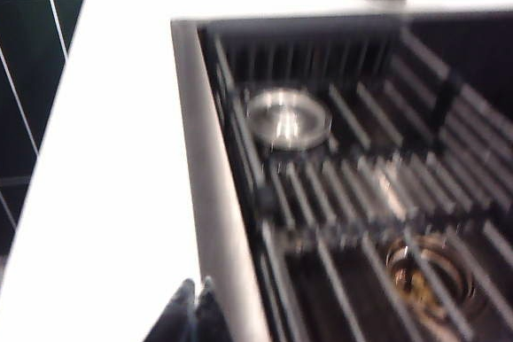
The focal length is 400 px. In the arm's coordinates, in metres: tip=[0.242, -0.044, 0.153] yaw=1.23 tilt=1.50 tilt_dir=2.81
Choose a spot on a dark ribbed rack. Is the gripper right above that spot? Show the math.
Dark ribbed rack: at (371, 177)
Spot straight below the gripper: below the image
Error right in the image ≈ 0.117 m
Error up in the image ≈ 0.202 m
Image right, in the arm's axes = (cos(yaw), sin(yaw)) = (cos(1.23), sin(1.23)) = (0.334, 0.942)
Image up, in the arm's axes = (-sin(yaw), cos(yaw)) = (-0.942, 0.334)
Move = error right · image right + error up · image up = 0.117 · (0.334, 0.942) + 0.202 · (-0.942, 0.334) = (-0.151, 0.178) m
Goal = tip + move = (0.242, -0.044) + (-0.151, 0.178) = (0.091, 0.134) m
Distance to move = √((-0.151)² + 0.178²) = 0.233 m
Lined up (within 0.02 m)? 0.233 ≥ 0.02, so no
